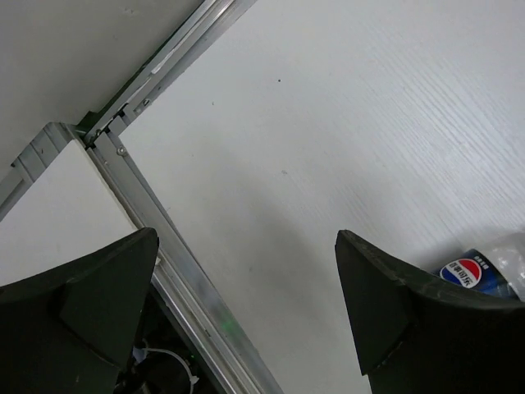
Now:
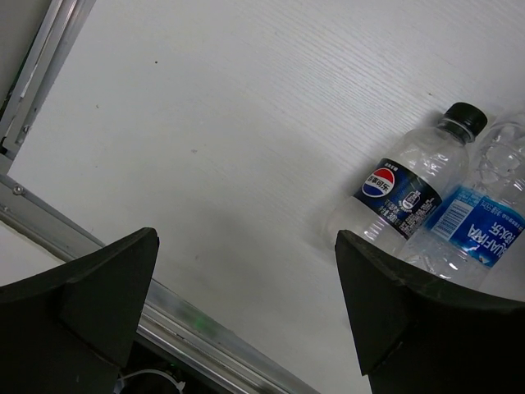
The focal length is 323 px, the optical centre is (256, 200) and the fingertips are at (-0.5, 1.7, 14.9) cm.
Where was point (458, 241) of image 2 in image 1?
out of view
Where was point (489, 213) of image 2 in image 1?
out of view
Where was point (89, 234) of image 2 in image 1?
[165, 211]
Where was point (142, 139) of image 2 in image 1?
[239, 145]
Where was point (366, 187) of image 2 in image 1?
[445, 272]
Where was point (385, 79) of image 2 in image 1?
[506, 168]
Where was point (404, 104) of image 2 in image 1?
[517, 201]
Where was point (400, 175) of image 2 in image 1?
[489, 274]
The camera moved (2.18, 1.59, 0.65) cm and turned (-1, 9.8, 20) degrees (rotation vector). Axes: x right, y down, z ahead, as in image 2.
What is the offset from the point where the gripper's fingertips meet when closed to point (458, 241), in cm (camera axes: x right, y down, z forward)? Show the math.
Match in image 1: out of view, so can't triangulate
Depth by eye ≈ 23.8 cm
Right of the camera ≈ 15.1 cm
Down from the camera ≈ 3.1 cm
From the fingertips = (right, down, depth) − fingertips = (15.1, 3.1, 23.8) − (-0.5, 1.7, 14.9) = (15.6, 1.4, 8.9) cm
Between the fingers? no
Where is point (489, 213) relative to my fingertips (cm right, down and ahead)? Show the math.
Match in image 1: out of view, so can't triangulate
Depth by eye ≈ 23.1 cm
Right of the camera ≈ 16.9 cm
Down from the camera ≈ 0.9 cm
From the fingertips = (right, down, depth) − fingertips = (16.9, 0.9, 23.1) − (-0.5, 1.7, 14.9) = (17.4, -0.8, 8.2) cm
Between the fingers? no
